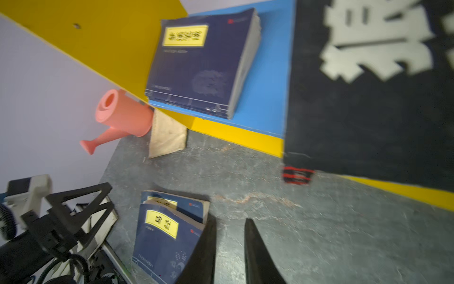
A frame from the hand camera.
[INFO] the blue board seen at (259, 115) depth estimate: 20.3 cm
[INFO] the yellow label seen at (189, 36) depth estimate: 25.9 cm
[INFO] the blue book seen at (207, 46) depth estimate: 23.7 cm
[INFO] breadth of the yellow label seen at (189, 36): 3.3 cm
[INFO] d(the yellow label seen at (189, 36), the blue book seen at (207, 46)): 4.7 cm
